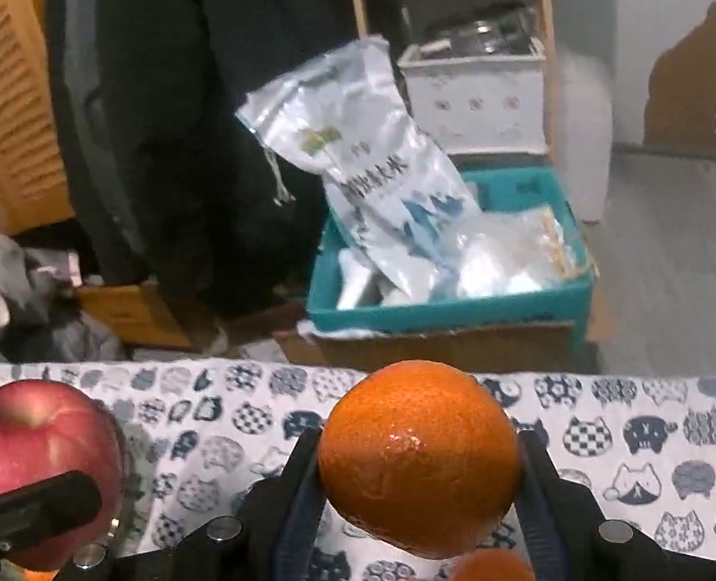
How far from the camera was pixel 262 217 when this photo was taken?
70.9 cm

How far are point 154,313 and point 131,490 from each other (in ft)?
2.11

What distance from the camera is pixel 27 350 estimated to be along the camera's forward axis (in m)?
0.87

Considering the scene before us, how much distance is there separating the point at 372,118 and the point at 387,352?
12.27 inches

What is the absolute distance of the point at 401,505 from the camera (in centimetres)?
8.7

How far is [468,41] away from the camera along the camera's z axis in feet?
2.30

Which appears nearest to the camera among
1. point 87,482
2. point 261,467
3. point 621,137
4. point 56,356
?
point 87,482

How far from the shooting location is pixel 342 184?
22.27 inches

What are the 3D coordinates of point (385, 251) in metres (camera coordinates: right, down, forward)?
(0.036, -0.051, 0.606)

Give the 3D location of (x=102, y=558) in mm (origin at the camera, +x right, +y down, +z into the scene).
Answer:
(-48, 46, 65)

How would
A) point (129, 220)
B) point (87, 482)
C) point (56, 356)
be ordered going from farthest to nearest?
point (56, 356)
point (129, 220)
point (87, 482)

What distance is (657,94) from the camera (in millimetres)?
1204

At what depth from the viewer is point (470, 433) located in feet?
0.29

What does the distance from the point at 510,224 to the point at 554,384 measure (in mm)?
210

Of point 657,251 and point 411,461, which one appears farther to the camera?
point 657,251

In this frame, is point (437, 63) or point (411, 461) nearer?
point (411, 461)

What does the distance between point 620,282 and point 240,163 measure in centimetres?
83.6

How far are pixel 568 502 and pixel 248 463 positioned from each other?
369 mm

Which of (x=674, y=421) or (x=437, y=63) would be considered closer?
(x=674, y=421)

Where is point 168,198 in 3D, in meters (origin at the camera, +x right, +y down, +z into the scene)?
(-0.274, -0.135, 0.627)

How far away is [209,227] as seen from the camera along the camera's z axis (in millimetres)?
702

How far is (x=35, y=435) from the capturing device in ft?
0.40

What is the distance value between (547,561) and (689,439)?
333mm
